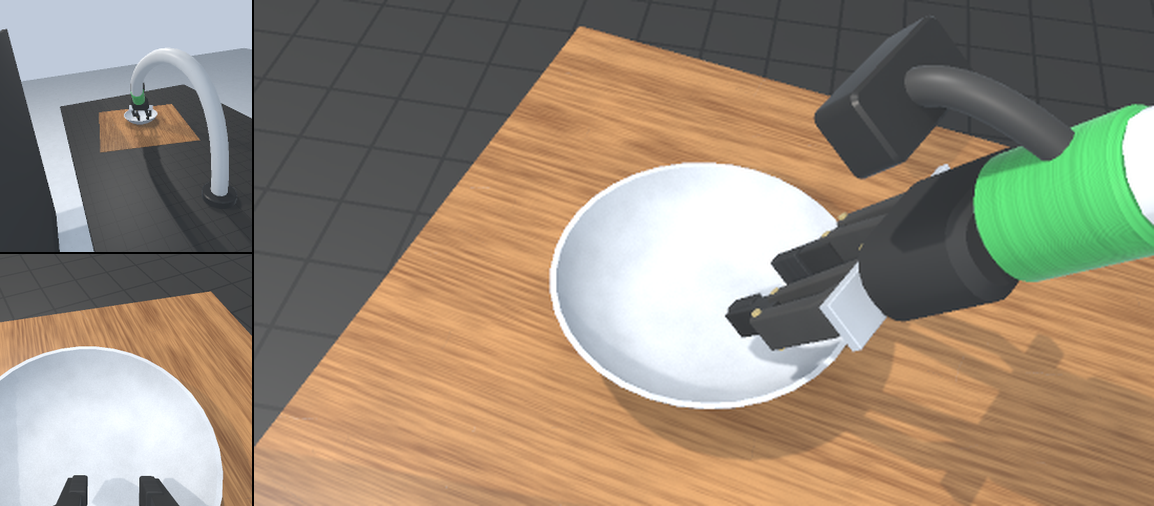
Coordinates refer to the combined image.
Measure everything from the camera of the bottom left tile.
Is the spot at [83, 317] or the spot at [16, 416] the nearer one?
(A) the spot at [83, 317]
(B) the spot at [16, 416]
B
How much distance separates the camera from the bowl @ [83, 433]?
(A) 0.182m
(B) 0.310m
A
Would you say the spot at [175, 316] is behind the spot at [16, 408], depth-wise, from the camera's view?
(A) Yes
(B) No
A
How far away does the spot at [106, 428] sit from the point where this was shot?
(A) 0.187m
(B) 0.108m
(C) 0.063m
A
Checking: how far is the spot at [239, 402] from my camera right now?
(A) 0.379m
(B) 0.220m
B
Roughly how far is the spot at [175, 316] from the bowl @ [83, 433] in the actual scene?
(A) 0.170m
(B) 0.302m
A
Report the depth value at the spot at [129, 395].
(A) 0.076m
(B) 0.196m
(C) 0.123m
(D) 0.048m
B
